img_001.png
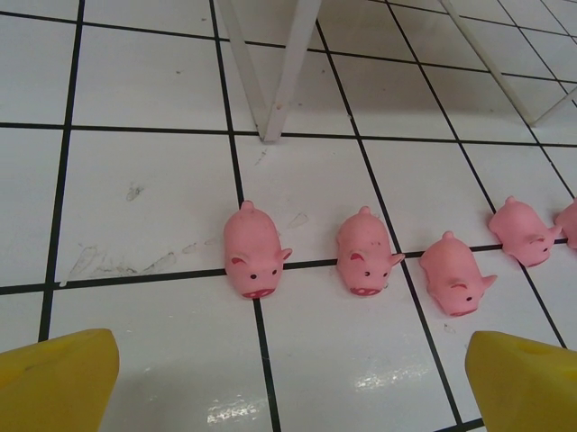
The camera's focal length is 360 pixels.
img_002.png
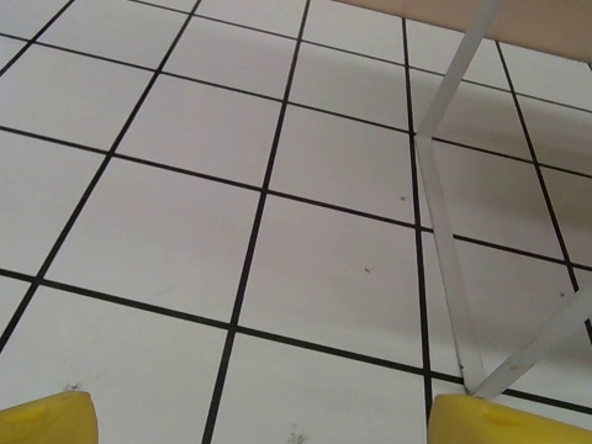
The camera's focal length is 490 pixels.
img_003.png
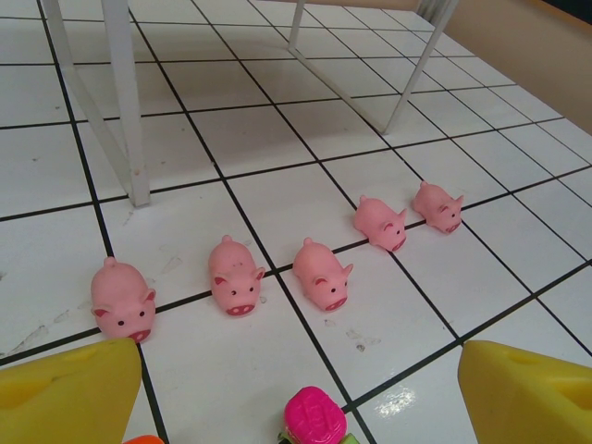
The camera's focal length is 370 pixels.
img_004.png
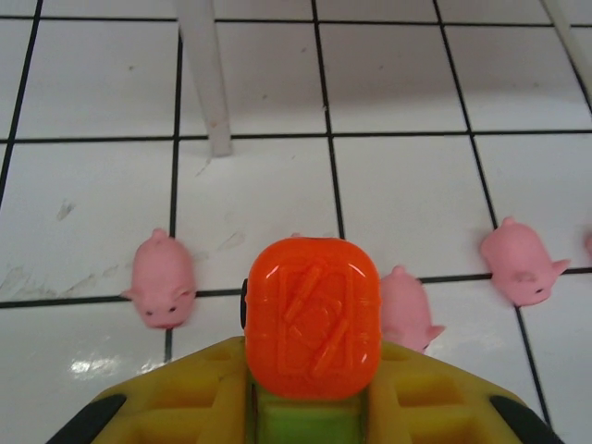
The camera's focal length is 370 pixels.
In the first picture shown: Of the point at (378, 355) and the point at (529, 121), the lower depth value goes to the point at (378, 355).
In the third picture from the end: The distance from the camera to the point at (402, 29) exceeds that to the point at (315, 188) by eighteen centimetres.
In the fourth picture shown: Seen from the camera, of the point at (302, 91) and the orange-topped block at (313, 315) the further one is the point at (302, 91).
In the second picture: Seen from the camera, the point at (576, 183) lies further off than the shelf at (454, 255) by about eight centimetres.
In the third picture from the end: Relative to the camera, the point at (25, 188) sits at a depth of twenty-seven centimetres.
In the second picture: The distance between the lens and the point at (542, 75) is fifty centimetres.
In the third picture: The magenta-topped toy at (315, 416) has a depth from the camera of seventeen centimetres.
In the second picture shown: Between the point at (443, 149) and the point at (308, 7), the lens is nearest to the point at (443, 149).
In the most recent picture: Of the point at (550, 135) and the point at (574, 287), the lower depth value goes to the point at (574, 287).
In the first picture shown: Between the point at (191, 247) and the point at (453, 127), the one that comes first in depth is the point at (191, 247).
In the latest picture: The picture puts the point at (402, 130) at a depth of twenty-five centimetres.
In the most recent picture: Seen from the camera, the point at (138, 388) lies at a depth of seven centimetres.
